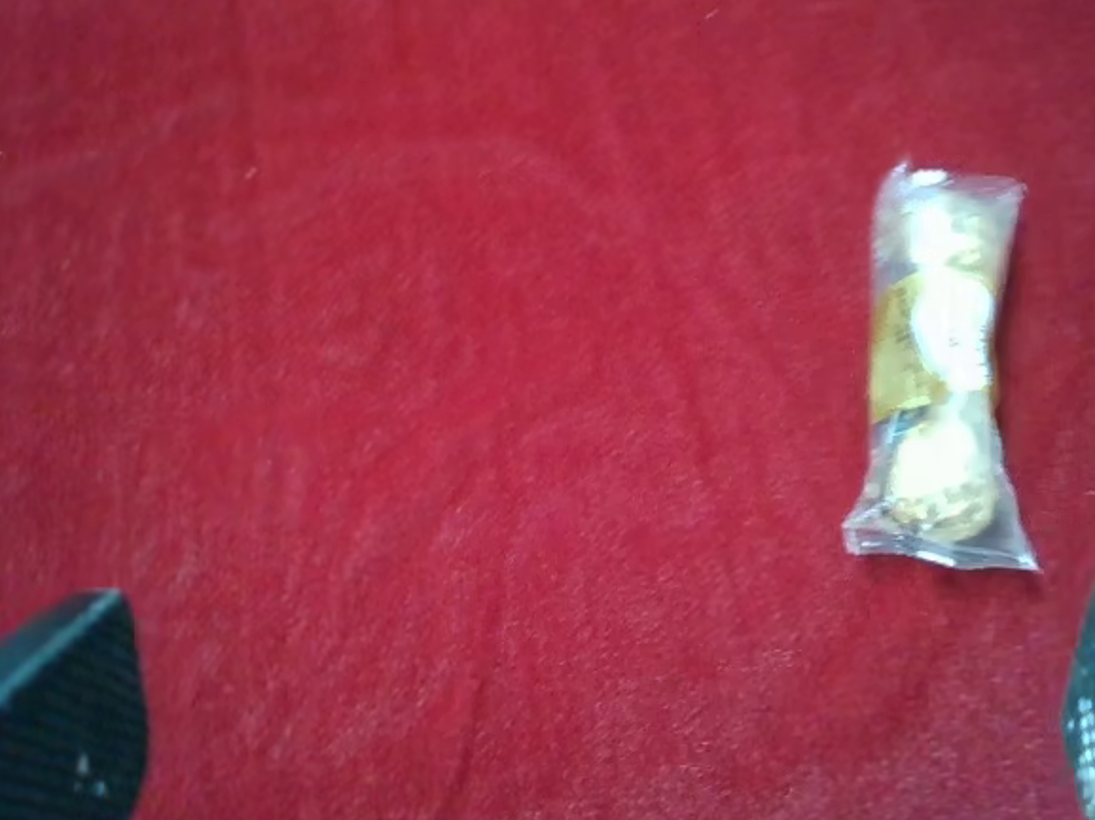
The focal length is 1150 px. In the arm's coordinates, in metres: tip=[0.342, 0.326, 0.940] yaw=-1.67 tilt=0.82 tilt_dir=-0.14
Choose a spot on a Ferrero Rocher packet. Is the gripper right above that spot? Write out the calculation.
Ferrero Rocher packet: at (934, 502)
Where the gripper would land: (553, 803)
Error right in the picture ≈ 0.110 m
Error up in the picture ≈ 0.078 m
Picture right, in the arm's axes = (cos(yaw), sin(yaw)) = (cos(-1.67), sin(-1.67)) = (-0.099, -0.995)
Picture up, in the arm's axes = (-sin(yaw), cos(yaw)) = (0.995, -0.099)
Move = error right × picture right + error up × picture up = 0.110 × (-0.099, -0.995) + 0.078 × (0.995, -0.099) = (0.067, -0.117) m
Goal = tip + move = (0.342, 0.326) + (0.067, -0.117) = (0.409, 0.209) m
Length of the move = √(0.067² + (-0.117)²) = 0.135 m
Lined up (within 0.02 m)? 0.135 ≥ 0.02, so no
